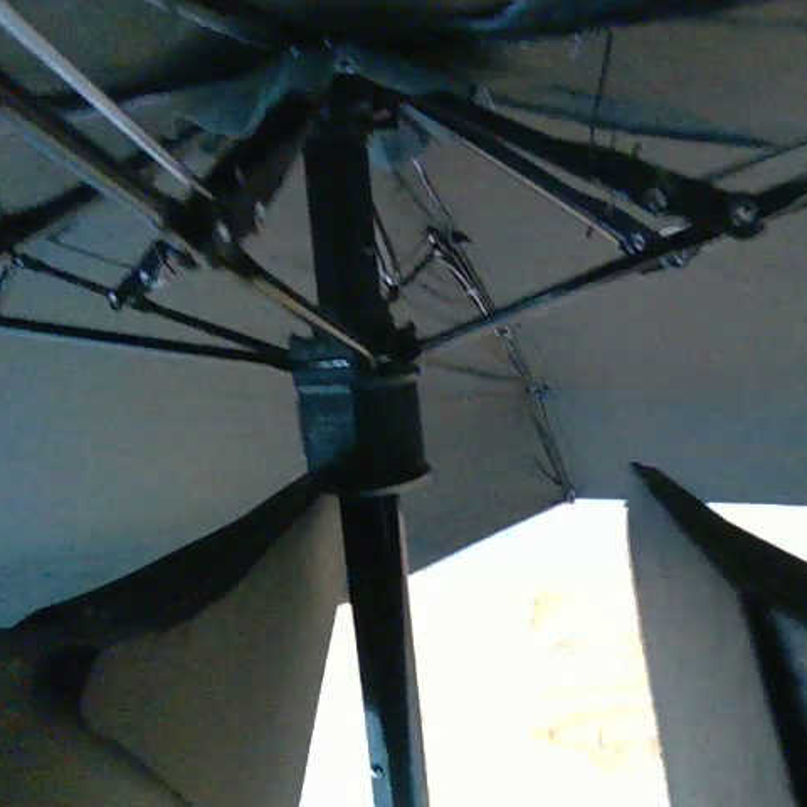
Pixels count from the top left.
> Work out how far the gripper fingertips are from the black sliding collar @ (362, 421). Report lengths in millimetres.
31 mm
